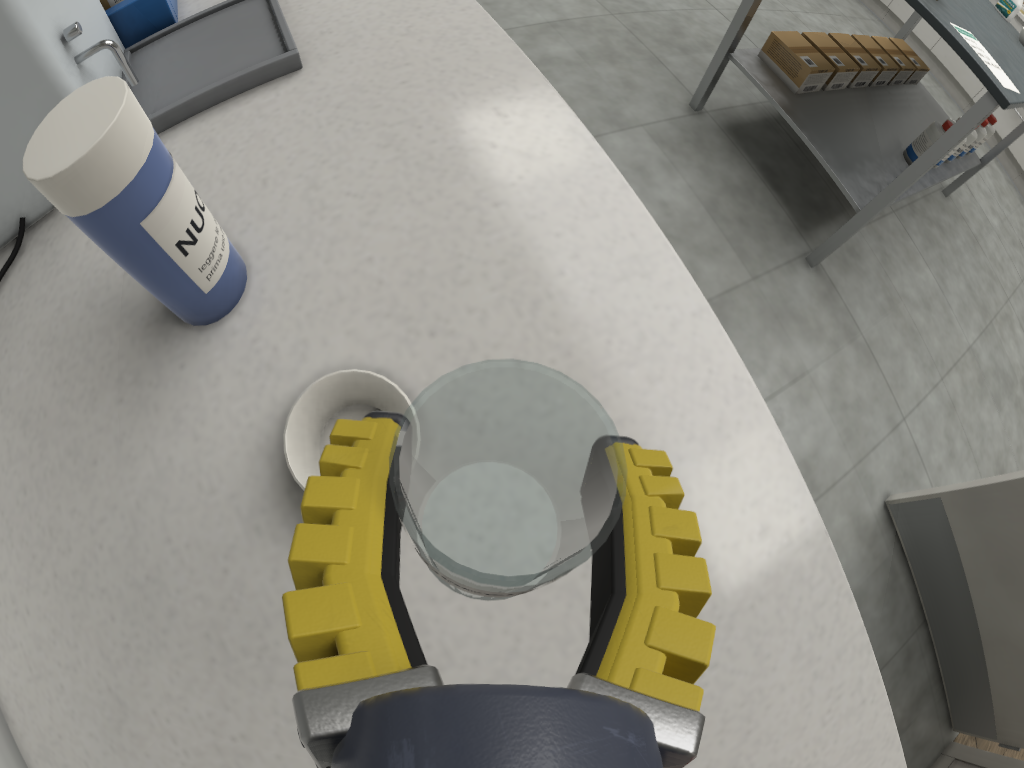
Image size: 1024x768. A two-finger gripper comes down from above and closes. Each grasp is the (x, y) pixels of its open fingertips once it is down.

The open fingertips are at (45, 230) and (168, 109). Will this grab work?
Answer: Yes

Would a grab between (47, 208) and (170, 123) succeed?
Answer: Yes

